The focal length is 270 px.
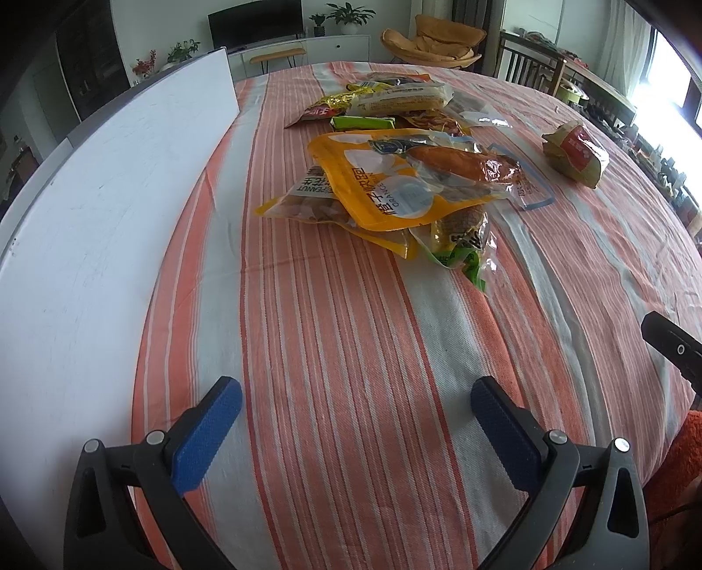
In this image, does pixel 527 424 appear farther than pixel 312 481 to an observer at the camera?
No

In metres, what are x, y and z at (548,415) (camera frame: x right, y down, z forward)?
(0.096, 0.056, 0.100)

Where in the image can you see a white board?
(100, 210)

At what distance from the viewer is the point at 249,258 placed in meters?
0.146

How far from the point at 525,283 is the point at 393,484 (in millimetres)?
129

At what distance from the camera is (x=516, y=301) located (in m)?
0.131

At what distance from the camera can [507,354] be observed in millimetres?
117

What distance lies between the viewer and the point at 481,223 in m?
0.126

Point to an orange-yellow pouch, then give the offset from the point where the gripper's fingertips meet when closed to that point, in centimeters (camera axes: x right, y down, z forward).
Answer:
(373, 184), offset (1.0, -9.7, 0.3)

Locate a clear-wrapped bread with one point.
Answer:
(465,164)

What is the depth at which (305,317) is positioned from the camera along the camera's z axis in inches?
5.05

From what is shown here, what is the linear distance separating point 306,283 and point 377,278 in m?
0.037

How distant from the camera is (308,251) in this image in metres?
0.148

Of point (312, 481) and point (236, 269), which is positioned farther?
point (236, 269)

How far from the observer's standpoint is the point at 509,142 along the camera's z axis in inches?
8.91

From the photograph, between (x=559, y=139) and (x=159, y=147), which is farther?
(x=559, y=139)

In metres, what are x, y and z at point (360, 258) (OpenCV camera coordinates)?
(0.003, -0.024, 0.145)

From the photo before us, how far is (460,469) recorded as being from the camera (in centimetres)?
9.3

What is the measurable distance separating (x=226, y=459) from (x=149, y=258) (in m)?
0.126

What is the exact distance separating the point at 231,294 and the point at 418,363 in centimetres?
10.2
